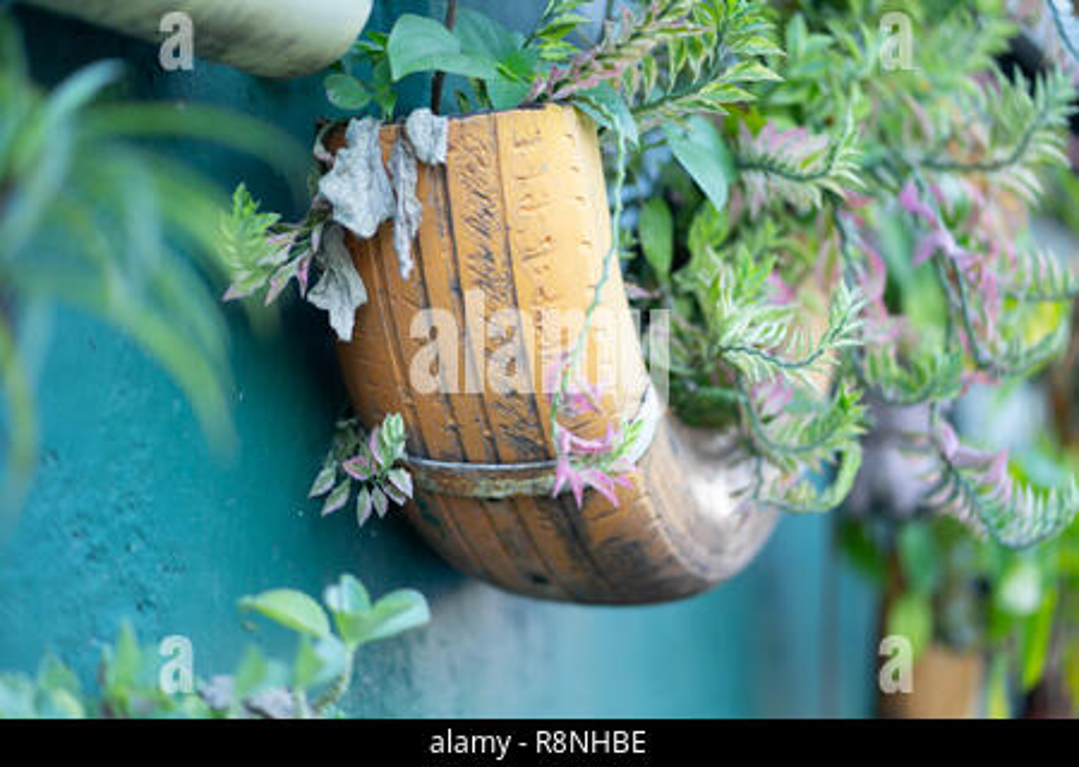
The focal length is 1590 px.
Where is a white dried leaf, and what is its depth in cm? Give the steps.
Pixel: (404, 202)
Opposite edges: (404, 137), (406, 279)
Apparent span = √((406 − 404)² + (279 − 137)²) = 142 px
True span ≈ 9.0 cm
Distance from the camera = focal length × true span ÷ apparent span = 1590 × 9.0 ÷ 142 = 100.8 cm
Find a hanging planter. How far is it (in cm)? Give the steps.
Pixel: (504, 442)
Opposite edges: (399, 130), (624, 600)
Apparent span = √((624 − 399)² + (600 − 130)²) = 521 px
True span ≈ 35.1 cm
Distance from the camera = focal length × true span ÷ apparent span = 1590 × 35.1 ÷ 521 = 107.1 cm
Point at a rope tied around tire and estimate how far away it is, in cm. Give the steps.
Pixel: (519, 470)
Opposite edges: (420, 487), (655, 430)
Apparent span = √((655 − 420)² + (487 − 430)²) = 242 px
True span ≈ 16.5 cm
Distance from the camera = focal length × true span ÷ apparent span = 1590 × 16.5 ÷ 242 = 108.4 cm
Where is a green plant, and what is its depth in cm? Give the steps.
Pixel: (365, 468)
Opposite edges: (327, 514), (401, 418)
Apparent span = √((401 − 327)² + (514 − 418)²) = 121 px
True span ≈ 8.2 cm
Distance from the camera = focal length × true span ÷ apparent span = 1590 × 8.2 ÷ 121 = 107.8 cm
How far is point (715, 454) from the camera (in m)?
1.296
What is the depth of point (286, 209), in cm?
112.1
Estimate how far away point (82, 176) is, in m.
0.796
